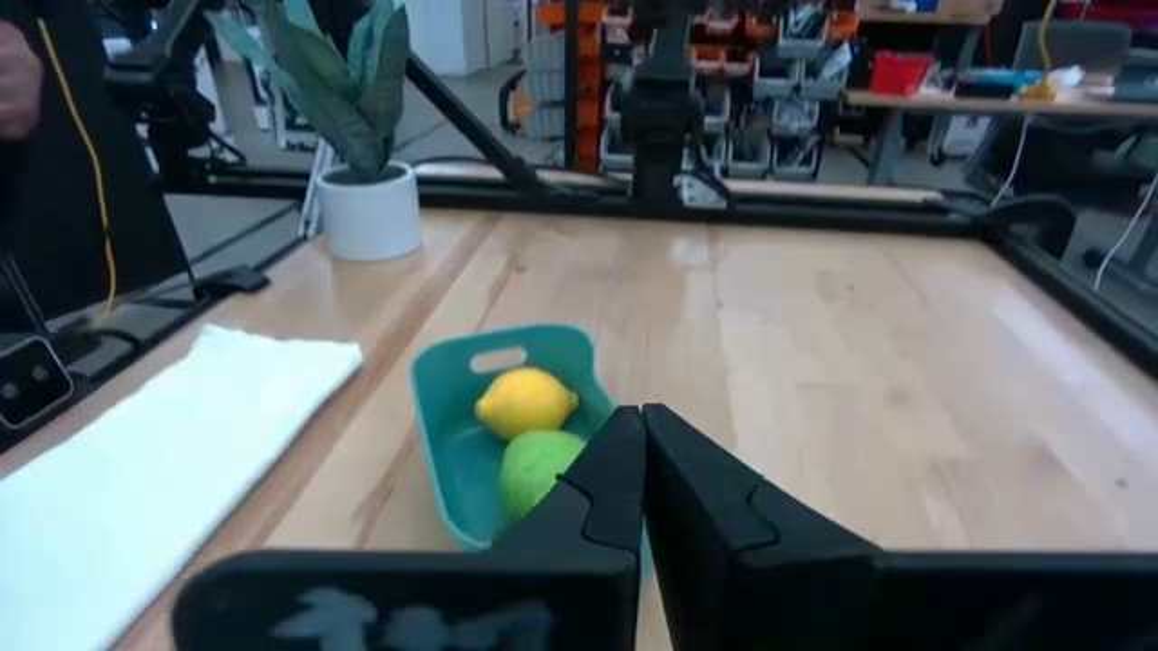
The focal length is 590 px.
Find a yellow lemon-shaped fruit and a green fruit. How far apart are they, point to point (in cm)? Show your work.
Yellow lemon-shaped fruit: pixel (529, 404), depth ~ 32.7 cm
Green fruit: pixel (540, 454), depth ~ 28.6 cm
Offset across the image ~ 2.1 cm
Depth offset = 32.7 - 28.6 = 4.1 cm
Distance = sqrt(offset across the image**2 + depth offset**2) = sqrt(2.1**2 + 4.1**2) = 4.6 cm
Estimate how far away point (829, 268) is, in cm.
58.2
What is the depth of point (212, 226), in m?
2.860
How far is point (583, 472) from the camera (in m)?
0.075
